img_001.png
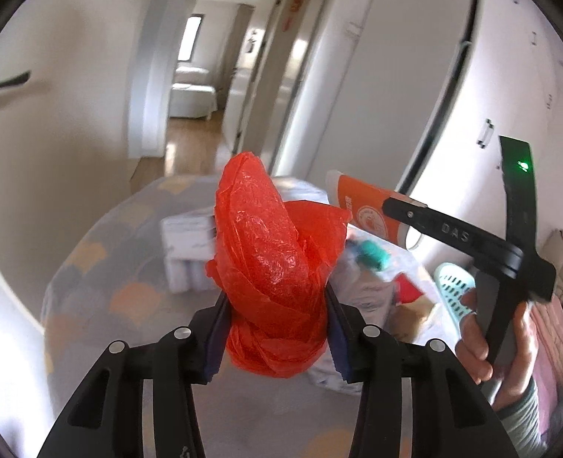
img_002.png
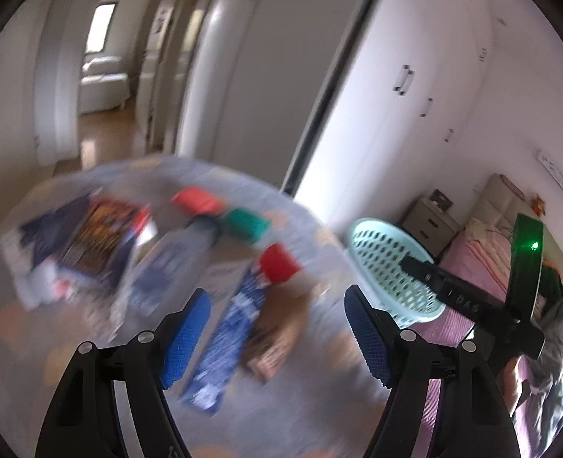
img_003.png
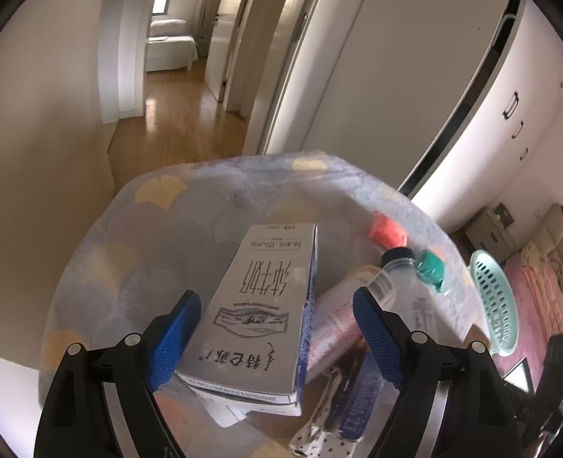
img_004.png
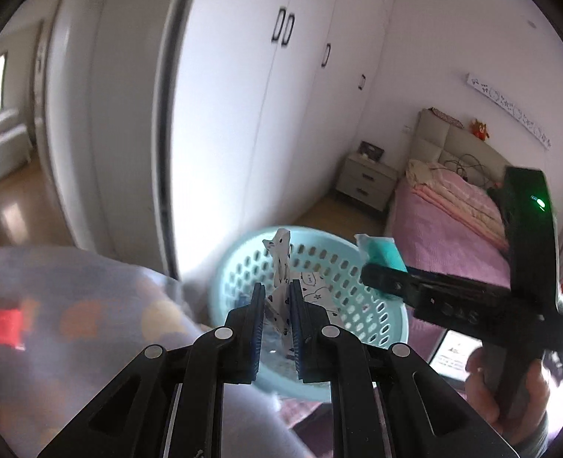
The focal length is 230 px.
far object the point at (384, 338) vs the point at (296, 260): point at (296, 260)
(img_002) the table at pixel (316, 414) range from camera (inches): 6.4
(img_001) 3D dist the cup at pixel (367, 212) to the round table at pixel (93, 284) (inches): 12.8
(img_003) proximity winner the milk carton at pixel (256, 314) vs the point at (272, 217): milk carton at pixel (256, 314)
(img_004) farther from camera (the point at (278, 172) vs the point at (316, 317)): point at (278, 172)
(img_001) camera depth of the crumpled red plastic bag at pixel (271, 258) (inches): 3.8
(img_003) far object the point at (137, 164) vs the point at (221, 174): point at (137, 164)
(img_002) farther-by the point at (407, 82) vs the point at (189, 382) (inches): 22.3
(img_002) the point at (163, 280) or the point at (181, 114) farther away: point at (181, 114)
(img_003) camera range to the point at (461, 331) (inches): 9.0
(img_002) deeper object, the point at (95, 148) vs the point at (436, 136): point at (95, 148)
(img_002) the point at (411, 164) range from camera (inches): 52.2
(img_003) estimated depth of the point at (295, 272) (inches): 4.7
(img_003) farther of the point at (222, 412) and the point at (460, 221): point at (460, 221)
